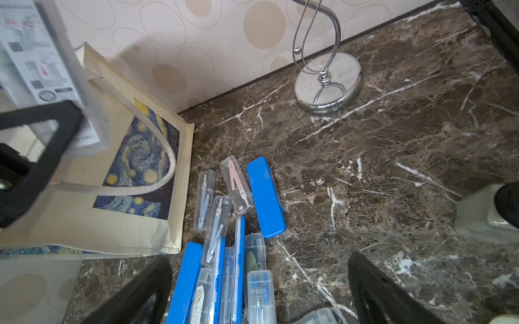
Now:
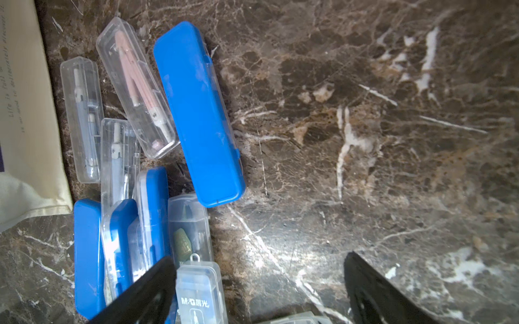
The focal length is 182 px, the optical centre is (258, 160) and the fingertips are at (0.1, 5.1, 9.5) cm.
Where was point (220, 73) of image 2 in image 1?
[274, 175]
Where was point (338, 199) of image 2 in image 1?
[333, 230]
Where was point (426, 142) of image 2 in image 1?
[367, 200]
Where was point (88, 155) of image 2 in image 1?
[201, 215]
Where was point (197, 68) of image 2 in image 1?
[265, 173]
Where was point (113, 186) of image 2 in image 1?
[213, 231]
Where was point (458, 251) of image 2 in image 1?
[397, 254]
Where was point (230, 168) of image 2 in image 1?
[280, 216]
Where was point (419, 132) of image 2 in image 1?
[363, 195]
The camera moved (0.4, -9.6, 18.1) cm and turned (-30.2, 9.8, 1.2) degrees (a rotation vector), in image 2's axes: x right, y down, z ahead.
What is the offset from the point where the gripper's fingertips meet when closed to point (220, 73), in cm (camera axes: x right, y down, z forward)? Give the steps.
Same point in image 1: (274, 175)
Lens distortion: small
With the camera's turn undone = (274, 175) rotated by (30.2, -9.8, -1.2) degrees = (241, 73)
Parallax in x = 241 - 220 = 21 px
Pixels from centre = 241 - 258 = -17 px
Depth = (focal length · move right - pixels from centre · move ahead) / parallax = (182 · 0.4 - (-17) · 18.1) / 21 = (72.8 - (-307.7)) / 21 = 380.5 / 21 = 18.1 cm
Right of the camera ≈ -3.8 cm
Down from the camera ≈ -8.1 cm
From the fingertips = (right, down, depth) - fingertips = (-3.8, -8.1, 18.1) - (0.1, 5.1, 9.5) = (-3.9, -13.2, 8.6) cm
Between the fingers? no
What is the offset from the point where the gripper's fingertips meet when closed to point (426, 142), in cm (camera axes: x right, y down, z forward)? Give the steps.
Same point in image 1: (367, 200)
Lens distortion: small
With the camera's turn undone = (367, 200) rotated by (30.2, -9.8, -1.2) degrees = (330, 100)
Parallax in x = 330 - 426 = -96 px
Pixels from centre = 330 - 258 = 72 px
Depth = (focal length · move right - pixels from centre · move ahead) / parallax = (182 · 0.4 - 72 · 18.1) / (-96) = (72.8 - 1303.2) / (-96) = -1230.4 / (-96) = 12.8 cm
Right of the camera = (x - centre x) · depth / focal length = (426 - 258) · 12.8 / 182 = 11.8 cm
Down from the camera = (y - centre y) · depth / focal length = (142 - 160) · 12.8 / 182 = -1.3 cm
From the fingertips = (right, down, depth) - fingertips = (11.8, -1.3, 12.8) - (0.1, 5.1, 9.5) = (11.7, -6.4, 3.3) cm
Between the fingers? no
